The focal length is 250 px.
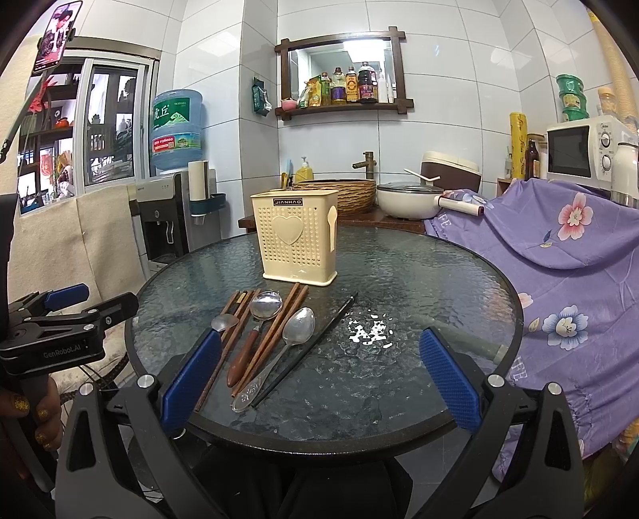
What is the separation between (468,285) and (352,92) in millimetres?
1143

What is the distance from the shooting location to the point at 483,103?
0.930m

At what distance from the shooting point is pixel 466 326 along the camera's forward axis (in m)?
0.283

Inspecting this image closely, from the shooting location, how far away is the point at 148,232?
3.261ft

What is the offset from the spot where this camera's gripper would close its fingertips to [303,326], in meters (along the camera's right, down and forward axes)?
(-0.020, 0.045, 0.154)

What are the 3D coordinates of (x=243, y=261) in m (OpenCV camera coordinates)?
(-0.176, 0.010, 0.552)

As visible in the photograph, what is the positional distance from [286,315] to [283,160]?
125.5cm

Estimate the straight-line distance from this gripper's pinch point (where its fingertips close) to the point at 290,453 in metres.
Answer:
0.115

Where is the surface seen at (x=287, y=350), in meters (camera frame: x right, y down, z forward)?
(-0.036, 0.105, 0.263)

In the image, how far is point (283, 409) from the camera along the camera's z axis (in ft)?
0.618

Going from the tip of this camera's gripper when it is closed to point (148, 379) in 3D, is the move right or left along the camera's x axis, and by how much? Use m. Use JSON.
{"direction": "left", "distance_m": 0.063}

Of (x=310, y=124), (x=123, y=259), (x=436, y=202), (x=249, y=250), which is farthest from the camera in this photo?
(x=310, y=124)

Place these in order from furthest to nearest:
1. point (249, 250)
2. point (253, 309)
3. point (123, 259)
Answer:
point (123, 259) > point (249, 250) > point (253, 309)

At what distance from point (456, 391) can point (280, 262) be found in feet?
1.265

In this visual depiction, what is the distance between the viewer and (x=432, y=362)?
0.322 ft

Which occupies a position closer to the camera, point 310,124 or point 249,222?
point 249,222

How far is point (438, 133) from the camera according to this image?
108.6 centimetres

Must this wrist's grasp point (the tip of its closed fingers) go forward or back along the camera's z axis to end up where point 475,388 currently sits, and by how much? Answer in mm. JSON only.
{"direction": "back", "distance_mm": 64}

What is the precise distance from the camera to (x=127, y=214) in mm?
921

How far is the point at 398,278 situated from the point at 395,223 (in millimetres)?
488

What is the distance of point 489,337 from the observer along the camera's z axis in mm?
252

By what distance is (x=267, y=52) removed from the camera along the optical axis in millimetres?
1055

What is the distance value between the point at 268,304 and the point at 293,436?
0.644 ft

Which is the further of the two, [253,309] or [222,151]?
[222,151]

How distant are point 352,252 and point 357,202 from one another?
1.519 feet

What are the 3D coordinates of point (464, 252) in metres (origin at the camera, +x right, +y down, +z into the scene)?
(0.372, -0.014, 0.553)

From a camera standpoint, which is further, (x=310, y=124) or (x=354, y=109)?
(x=310, y=124)
